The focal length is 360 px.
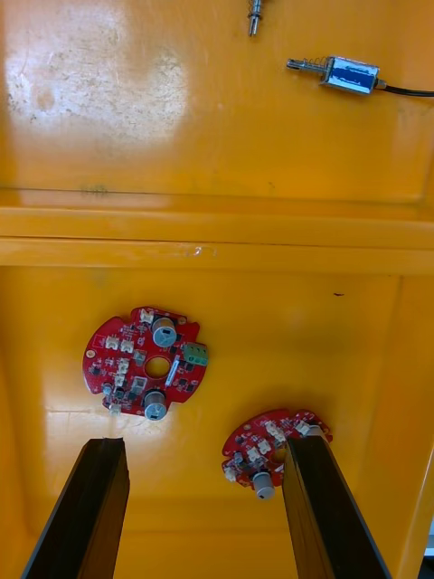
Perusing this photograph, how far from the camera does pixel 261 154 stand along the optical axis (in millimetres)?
235

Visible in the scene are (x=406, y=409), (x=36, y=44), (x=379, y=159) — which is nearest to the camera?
(x=36, y=44)

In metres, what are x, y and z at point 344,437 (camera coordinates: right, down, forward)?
(0.118, 0.136, 0.307)

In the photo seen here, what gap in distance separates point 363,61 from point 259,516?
378 mm

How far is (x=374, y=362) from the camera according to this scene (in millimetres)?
286

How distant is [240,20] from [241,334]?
8.14 inches

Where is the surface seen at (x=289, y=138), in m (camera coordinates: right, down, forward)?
(0.054, -0.093, 0.233)

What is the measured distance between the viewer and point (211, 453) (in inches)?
12.01

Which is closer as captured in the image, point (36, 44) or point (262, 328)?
point (36, 44)

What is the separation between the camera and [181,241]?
0.18 m

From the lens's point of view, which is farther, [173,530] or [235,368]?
[173,530]

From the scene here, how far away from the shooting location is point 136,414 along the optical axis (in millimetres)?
280

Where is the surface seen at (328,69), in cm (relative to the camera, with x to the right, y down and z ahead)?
(7.2, -12.6, 21.0)

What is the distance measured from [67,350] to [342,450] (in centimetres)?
24.9

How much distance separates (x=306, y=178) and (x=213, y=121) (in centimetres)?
7.3

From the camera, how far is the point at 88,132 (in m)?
0.23

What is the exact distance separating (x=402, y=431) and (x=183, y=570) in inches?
8.96

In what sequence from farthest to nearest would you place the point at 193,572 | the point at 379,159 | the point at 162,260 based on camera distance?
the point at 193,572 → the point at 379,159 → the point at 162,260

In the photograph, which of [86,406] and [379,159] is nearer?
[379,159]

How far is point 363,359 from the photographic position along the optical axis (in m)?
0.28

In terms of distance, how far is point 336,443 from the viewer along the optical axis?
0.31 metres

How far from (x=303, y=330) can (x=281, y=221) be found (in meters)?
0.12

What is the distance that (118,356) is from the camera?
0.26 metres
